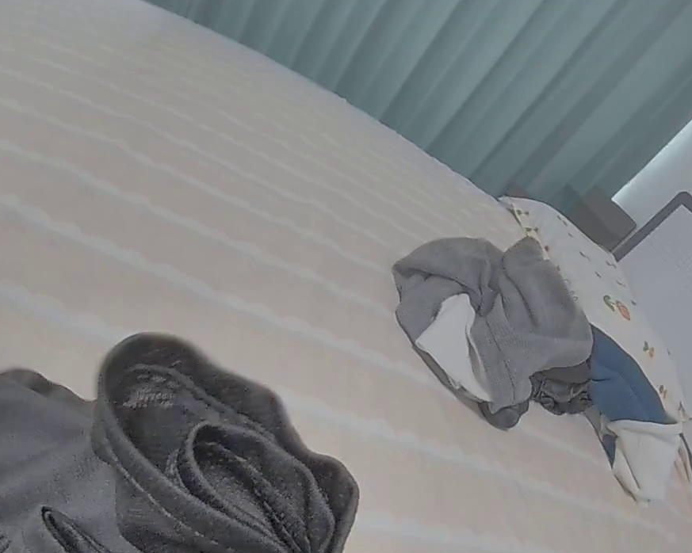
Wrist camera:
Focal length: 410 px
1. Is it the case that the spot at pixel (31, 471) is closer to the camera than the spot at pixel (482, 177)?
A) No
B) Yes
B
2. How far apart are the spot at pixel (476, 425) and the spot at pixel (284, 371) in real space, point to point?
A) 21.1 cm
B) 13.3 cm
A
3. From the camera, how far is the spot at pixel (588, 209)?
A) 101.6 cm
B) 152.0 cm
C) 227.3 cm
B
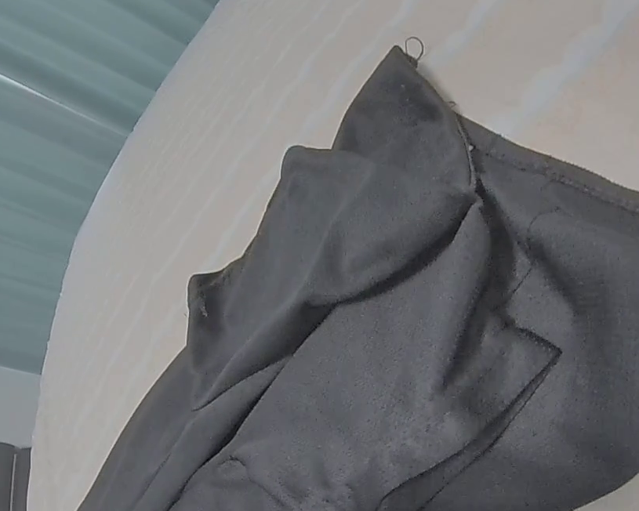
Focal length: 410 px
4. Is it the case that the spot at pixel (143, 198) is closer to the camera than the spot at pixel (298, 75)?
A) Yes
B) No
B
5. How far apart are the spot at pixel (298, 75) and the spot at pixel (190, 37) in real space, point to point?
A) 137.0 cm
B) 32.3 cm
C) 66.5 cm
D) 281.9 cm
A
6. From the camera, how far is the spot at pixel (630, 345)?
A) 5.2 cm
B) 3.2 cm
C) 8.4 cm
C
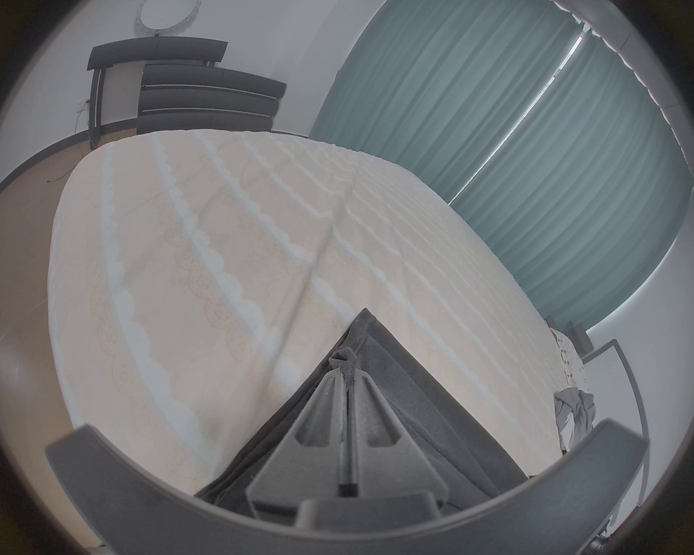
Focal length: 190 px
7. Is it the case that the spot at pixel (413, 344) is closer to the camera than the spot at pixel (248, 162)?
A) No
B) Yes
B
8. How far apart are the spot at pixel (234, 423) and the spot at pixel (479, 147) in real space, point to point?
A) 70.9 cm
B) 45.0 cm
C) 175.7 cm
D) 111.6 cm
C
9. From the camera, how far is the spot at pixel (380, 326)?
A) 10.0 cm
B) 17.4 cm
B
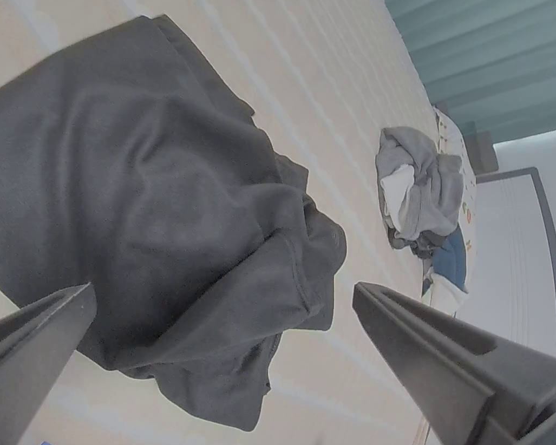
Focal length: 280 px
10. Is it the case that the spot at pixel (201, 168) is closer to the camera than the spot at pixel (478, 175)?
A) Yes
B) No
A
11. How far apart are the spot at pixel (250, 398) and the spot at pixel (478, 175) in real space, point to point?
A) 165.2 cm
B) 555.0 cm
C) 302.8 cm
A
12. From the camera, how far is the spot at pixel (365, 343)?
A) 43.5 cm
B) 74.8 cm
A
